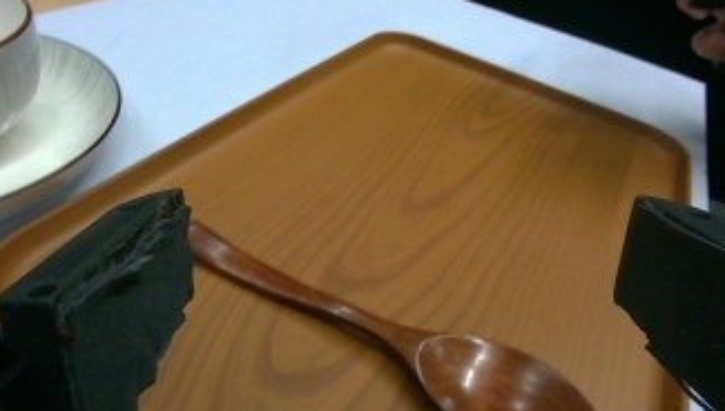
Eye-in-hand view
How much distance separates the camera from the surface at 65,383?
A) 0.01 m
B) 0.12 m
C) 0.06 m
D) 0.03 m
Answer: C
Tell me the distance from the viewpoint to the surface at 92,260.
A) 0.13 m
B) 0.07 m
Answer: B
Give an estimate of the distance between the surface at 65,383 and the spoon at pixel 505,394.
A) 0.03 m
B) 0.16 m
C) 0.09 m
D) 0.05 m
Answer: B
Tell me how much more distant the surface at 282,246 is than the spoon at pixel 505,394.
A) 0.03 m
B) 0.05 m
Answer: B
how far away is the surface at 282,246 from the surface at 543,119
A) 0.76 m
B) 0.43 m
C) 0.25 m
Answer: C
